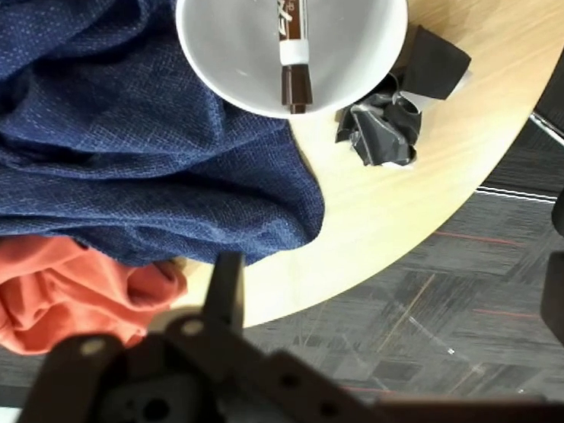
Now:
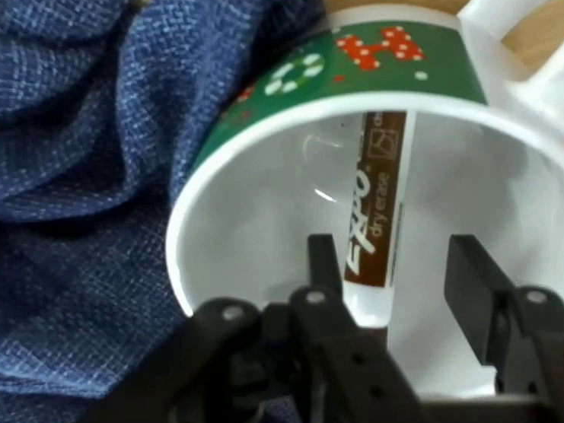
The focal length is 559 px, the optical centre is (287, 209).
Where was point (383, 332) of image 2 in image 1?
[306, 66]
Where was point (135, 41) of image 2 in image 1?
out of view
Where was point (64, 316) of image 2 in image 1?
[121, 110]
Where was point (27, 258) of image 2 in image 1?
[89, 81]
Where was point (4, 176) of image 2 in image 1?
[71, 19]
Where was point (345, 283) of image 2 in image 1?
[281, 42]
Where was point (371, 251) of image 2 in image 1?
[290, 19]
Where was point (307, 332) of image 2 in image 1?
on the gripper
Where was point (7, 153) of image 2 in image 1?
[70, 5]
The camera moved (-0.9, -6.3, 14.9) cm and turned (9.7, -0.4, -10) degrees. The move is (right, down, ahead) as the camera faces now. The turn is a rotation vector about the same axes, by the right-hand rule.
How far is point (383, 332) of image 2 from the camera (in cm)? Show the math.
In image 1: (306, 66)
Lens distortion: small
With the camera's turn undone = (306, 66) rotated by (-9.7, 0.4, 10) degrees = (325, 169)
Disparity in y = 169 − 332 = -163 px
Pixels from centre = 169 − 209 = -40 px
Depth = (focal length × move down − pixels from centre × move ahead) / disparity = (559 × (-6.3) − (-40) × 14.9) / (-163) = (-3521.7 − (-596)) / (-163) = -2925.7 / (-163) = 17.9 cm
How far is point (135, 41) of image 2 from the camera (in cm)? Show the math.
In image 1: out of view, so can't triangulate
Depth ≈ 17.5 cm
